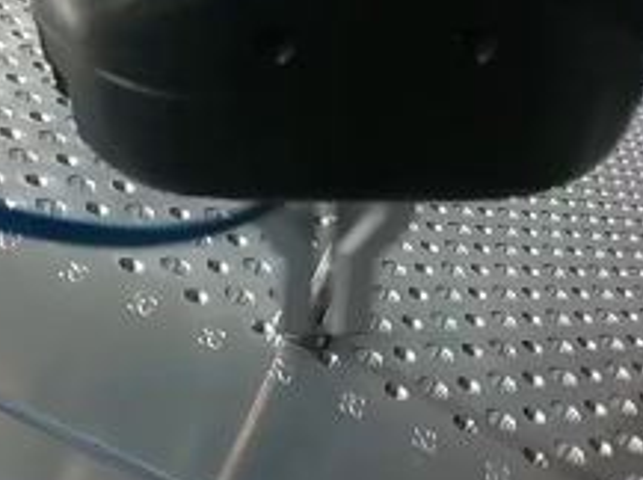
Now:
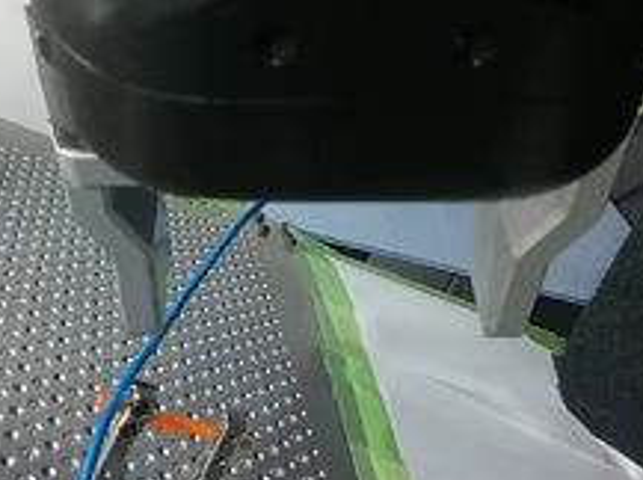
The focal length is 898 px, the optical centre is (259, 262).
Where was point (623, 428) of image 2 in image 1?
out of view
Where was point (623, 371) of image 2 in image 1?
out of view
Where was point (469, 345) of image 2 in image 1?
out of view
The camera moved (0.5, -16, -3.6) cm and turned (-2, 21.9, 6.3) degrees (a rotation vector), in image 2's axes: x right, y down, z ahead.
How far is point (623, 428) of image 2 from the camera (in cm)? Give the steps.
In image 1: out of view, so can't triangulate
Estimated depth ≈ 84.1 cm
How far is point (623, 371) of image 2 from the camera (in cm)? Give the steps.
In image 1: out of view, so can't triangulate
Estimated depth ≈ 85.0 cm
